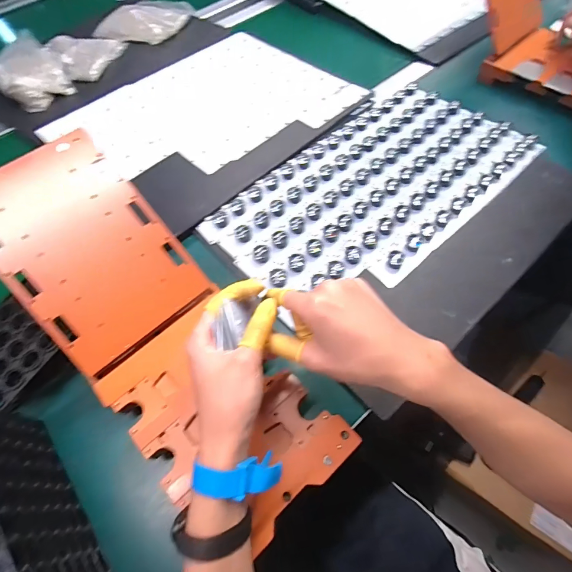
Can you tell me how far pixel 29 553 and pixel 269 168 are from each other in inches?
20.26

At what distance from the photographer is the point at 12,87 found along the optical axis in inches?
25.54

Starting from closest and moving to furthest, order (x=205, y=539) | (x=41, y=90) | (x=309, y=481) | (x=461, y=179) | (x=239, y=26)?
(x=205, y=539), (x=309, y=481), (x=461, y=179), (x=41, y=90), (x=239, y=26)

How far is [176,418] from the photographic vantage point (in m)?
0.36

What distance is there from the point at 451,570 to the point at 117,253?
1.783ft

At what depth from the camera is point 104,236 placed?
1.275 ft

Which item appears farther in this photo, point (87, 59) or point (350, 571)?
point (87, 59)

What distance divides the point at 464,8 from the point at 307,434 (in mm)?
858

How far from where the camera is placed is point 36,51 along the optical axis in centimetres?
70.8

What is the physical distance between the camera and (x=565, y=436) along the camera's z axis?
0.30 m

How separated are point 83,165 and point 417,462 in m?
1.01

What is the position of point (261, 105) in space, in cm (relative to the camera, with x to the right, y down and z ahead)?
(-4.5, -33.0, 64.3)

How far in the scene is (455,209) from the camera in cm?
49.4

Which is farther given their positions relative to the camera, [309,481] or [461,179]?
[461,179]

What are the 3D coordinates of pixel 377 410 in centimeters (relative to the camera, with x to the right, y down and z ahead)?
(9.9, 13.4, 37.9)

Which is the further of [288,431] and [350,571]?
[350,571]

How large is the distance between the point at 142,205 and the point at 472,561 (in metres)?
0.59

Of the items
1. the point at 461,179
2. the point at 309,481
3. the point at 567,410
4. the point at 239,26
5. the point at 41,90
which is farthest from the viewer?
the point at 567,410

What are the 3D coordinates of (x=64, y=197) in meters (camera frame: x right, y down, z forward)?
(-0.242, -0.097, 0.385)

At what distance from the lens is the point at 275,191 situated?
1.773 feet

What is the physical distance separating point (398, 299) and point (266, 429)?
226mm

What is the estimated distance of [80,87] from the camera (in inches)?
27.20

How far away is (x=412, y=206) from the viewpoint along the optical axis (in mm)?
508
